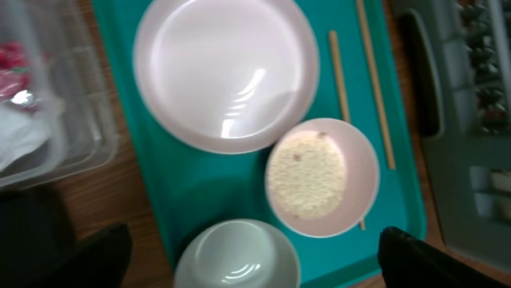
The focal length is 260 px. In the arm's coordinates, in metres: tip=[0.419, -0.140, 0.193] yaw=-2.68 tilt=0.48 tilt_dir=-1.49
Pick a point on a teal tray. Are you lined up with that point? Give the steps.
Teal tray: pixel (204, 185)
Where the gripper would land: (221, 172)
Offset right in the picture ≈ -0.018 m
Offset up in the picture ≈ -0.013 m
Picture right, in the arm's axes = (cos(yaw), sin(yaw)) = (cos(-2.68), sin(-2.68)) = (-0.895, -0.445)
Picture up, in the arm's axes = (-sin(yaw), cos(yaw)) = (0.445, -0.895)
Move = offset right · picture right + offset up · picture up = -0.018 · (-0.895, -0.445) + (-0.013) · (0.445, -0.895) = (0.010, 0.020) m
New position = tip + move = (0.419, -0.140) + (0.010, 0.020) = (0.429, -0.120) m
Distance to move = √(0.010² + 0.020²) = 0.022 m
Lined up (within 0.02 m)? 0.022 ≥ 0.02, so no
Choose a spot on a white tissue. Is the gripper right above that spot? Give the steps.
White tissue: pixel (24, 130)
Where the gripper would land: (221, 172)
Offset right in the picture ≈ -0.182 m
Offset up in the picture ≈ 0.043 m
Picture right, in the arm's axes = (cos(yaw), sin(yaw)) = (cos(-2.68), sin(-2.68)) = (-0.895, -0.445)
Picture up, in the arm's axes = (-sin(yaw), cos(yaw)) = (0.445, -0.895)
Move = offset right · picture right + offset up · picture up = -0.182 · (-0.895, -0.445) + 0.043 · (0.445, -0.895) = (0.182, 0.043) m
New position = tip + move = (0.419, -0.140) + (0.182, 0.043) = (0.601, -0.097) m
Distance to move = √(0.182² + 0.043²) = 0.187 m
Lined up (within 0.02 m)? 0.187 ≥ 0.02, so no
